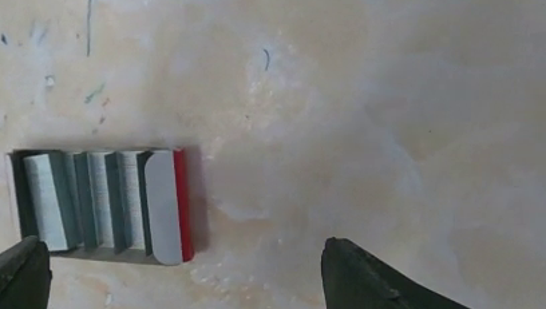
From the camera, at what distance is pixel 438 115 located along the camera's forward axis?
0.566 ft

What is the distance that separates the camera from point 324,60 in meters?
0.179

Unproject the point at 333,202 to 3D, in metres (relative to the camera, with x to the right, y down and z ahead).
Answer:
(0.018, 0.015, 0.185)

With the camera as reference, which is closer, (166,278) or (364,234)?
(364,234)

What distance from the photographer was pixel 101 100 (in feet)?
0.663

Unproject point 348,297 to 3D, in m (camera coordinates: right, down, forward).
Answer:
(0.016, 0.031, 0.126)

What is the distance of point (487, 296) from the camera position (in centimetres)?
17.6

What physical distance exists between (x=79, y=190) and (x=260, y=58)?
80mm

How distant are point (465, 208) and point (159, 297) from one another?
0.356 feet

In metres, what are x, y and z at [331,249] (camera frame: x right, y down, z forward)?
(0.014, 0.023, 0.141)

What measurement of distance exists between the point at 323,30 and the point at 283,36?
1.2 cm

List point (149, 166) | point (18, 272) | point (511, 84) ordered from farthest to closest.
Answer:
point (149, 166) → point (511, 84) → point (18, 272)

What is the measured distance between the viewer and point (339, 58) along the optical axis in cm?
17.7

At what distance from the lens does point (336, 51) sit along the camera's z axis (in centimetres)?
17.7

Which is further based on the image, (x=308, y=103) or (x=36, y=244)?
(x=308, y=103)

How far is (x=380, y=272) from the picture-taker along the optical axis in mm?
118

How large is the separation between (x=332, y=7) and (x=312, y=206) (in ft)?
0.201

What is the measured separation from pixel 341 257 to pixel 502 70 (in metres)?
0.074

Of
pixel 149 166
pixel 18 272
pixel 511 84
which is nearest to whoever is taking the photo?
pixel 18 272

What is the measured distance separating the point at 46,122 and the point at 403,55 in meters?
0.129

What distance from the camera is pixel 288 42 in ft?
0.593

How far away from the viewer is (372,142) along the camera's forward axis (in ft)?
0.586

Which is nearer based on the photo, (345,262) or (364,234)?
(345,262)
